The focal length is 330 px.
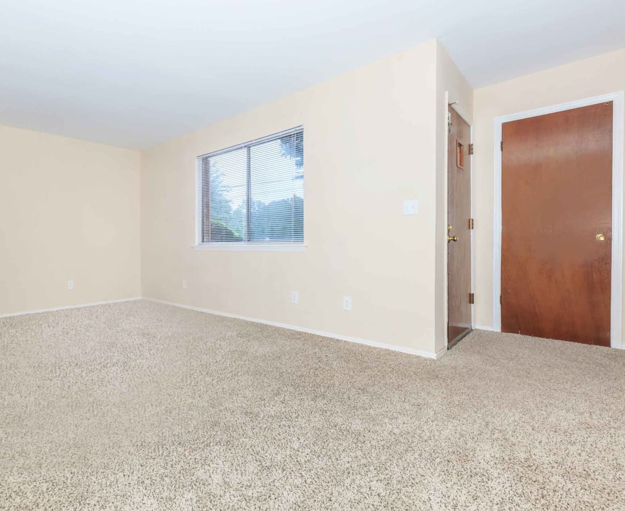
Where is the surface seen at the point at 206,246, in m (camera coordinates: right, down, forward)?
(-1.33, -0.12, 4.17)

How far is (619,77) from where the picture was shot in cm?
257

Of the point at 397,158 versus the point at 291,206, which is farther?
the point at 291,206

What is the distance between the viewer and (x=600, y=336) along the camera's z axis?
2660mm

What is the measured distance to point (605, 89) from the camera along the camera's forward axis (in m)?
2.62

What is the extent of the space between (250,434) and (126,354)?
5.14ft

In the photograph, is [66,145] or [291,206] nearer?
[291,206]

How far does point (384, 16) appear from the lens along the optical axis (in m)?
2.14

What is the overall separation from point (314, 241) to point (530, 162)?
2.03 metres

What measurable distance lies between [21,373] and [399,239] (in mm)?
2732

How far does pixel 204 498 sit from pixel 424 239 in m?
2.02

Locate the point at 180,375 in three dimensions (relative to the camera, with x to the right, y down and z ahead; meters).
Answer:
(-0.84, 0.76, 2.11)

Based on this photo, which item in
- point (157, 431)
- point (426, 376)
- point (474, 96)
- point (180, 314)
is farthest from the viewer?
point (180, 314)

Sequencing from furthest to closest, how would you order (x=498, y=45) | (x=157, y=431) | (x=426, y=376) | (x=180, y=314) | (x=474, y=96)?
(x=180, y=314), (x=474, y=96), (x=498, y=45), (x=426, y=376), (x=157, y=431)

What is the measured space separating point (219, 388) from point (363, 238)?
1582 millimetres

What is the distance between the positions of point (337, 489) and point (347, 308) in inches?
71.6

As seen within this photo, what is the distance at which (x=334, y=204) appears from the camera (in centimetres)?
296

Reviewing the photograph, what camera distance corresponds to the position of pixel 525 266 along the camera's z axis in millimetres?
2963

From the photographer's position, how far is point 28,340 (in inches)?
115

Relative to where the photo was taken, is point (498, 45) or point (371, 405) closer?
point (371, 405)

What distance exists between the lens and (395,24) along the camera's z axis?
2229 mm

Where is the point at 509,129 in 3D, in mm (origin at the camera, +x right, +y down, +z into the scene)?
(1787, -1139, 3020)

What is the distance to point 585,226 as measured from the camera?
2.69m
